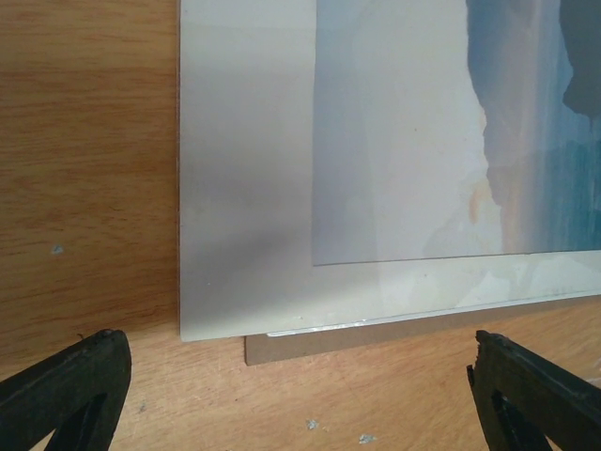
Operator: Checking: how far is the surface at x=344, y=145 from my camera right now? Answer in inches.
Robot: The z-distance from the camera to the surface at x=344, y=145 is 6.0 in.
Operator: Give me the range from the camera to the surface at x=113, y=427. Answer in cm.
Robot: The depth of the surface at x=113, y=427 is 8.7 cm.
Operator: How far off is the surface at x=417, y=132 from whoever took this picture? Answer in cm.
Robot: The surface at x=417, y=132 sits 16.5 cm from the camera.
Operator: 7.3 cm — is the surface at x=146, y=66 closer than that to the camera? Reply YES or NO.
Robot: NO
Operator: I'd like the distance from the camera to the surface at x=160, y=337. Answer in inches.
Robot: The estimated depth of the surface at x=160, y=337 from the camera is 5.1 in.
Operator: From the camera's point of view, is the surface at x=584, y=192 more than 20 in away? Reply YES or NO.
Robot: NO
